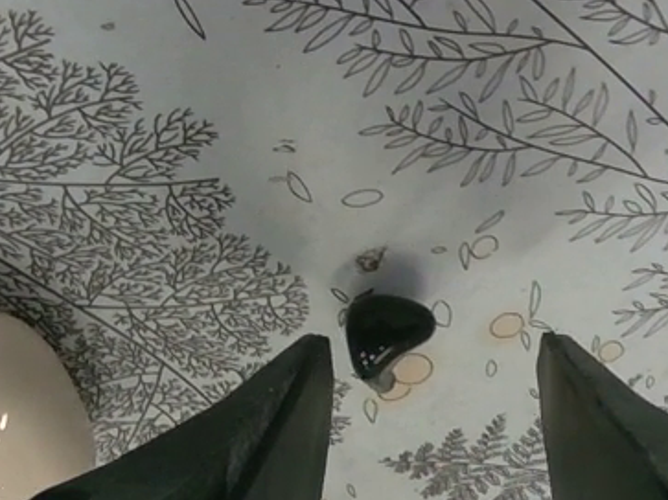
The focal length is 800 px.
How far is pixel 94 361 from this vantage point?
6.45 inches

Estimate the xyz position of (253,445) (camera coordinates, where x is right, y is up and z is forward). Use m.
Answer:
(-0.009, -0.022, 0.091)

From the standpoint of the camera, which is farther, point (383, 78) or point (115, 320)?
point (115, 320)

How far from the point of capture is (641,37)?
0.135 meters

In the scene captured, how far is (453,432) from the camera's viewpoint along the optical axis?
0.204m

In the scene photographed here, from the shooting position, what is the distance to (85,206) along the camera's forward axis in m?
0.140

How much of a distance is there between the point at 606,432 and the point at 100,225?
9.3cm

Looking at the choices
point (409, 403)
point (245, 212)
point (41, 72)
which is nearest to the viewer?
point (41, 72)

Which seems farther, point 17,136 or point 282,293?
point 282,293

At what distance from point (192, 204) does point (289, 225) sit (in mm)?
18

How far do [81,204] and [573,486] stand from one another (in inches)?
3.57

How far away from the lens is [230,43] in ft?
0.408

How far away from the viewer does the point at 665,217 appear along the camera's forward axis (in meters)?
0.166

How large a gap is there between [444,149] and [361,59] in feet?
0.081

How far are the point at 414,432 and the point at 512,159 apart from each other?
8.3 centimetres

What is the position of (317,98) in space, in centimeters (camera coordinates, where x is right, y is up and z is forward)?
(-0.2, 2.5, 13.3)

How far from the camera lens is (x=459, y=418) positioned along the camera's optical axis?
199mm

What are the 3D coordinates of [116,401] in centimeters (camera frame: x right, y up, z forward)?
(-4.4, -3.2, 17.3)

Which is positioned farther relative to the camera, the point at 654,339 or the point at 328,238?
the point at 654,339

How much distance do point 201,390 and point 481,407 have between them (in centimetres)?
7.0

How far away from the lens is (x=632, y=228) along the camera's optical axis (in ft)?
0.546

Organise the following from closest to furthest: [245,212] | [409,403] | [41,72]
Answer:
[41,72]
[245,212]
[409,403]

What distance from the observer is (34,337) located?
146 millimetres
